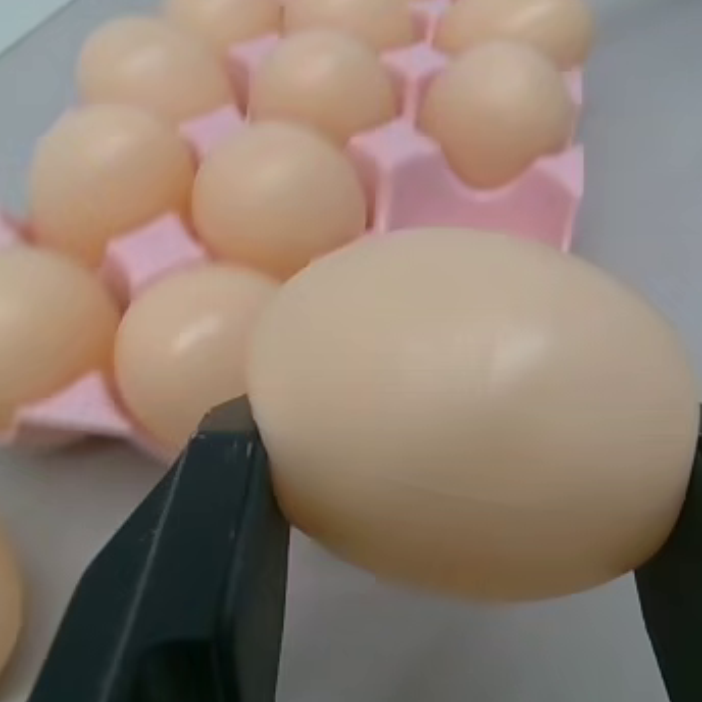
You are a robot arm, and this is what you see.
<question>Compared to 11 centimetres, is the egg near (478, 407) wider? True or false?</question>
<answer>false</answer>
<question>So how far away from us is the egg near (478, 407) in this picture? Round it. Say it as you would aloud.</question>
<answer>seven centimetres</answer>
